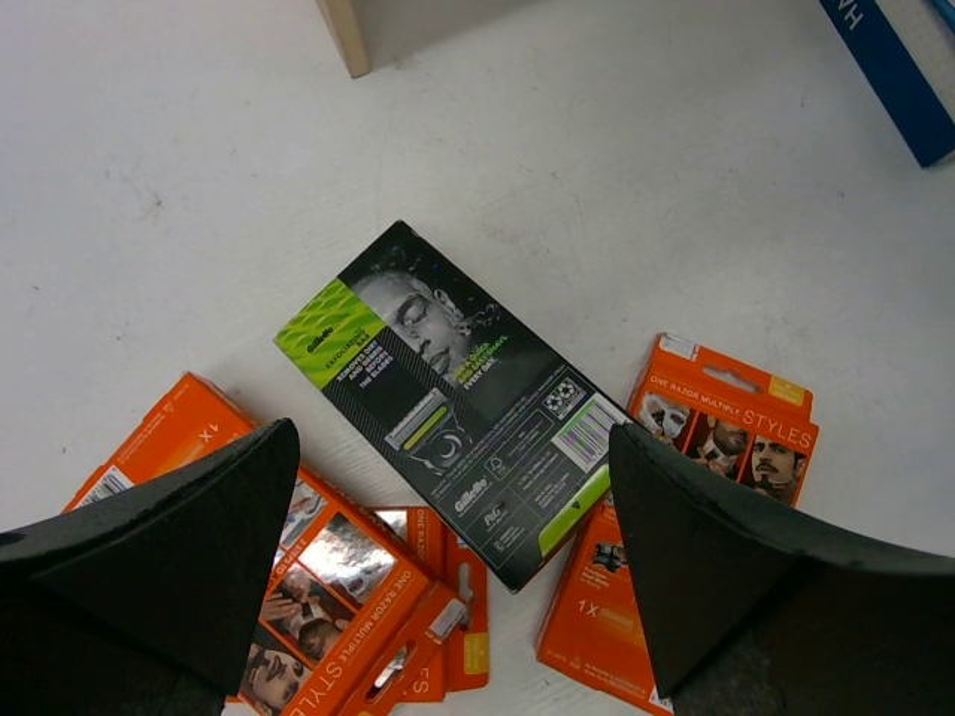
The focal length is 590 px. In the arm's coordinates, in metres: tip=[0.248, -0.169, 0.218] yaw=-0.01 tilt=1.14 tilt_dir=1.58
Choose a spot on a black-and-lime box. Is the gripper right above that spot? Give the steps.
Black-and-lime box: at (493, 425)
Spot straight below the gripper: (473, 470)
Gap right in the picture ~ 0.009 m
Gap up in the picture ~ 0.021 m
Picture right, in the arm's axes = (cos(yaw), sin(yaw)) = (cos(-0.01), sin(-0.01)) = (1.000, -0.010)
Picture up, in the arm's axes = (-sin(yaw), cos(yaw)) = (0.010, 1.000)
Move = gap right * picture right + gap up * picture up = 0.009 * (1.000, -0.010) + 0.021 * (0.010, 1.000) = (0.009, 0.021) m
Goal = tip + move = (0.248, -0.169) + (0.009, 0.021) = (0.257, -0.148) m
Length of the move = sqrt(0.009**2 + 0.021**2) = 0.023 m
Lined up (within 0.02 m)? 0.023 >= 0.02, so no
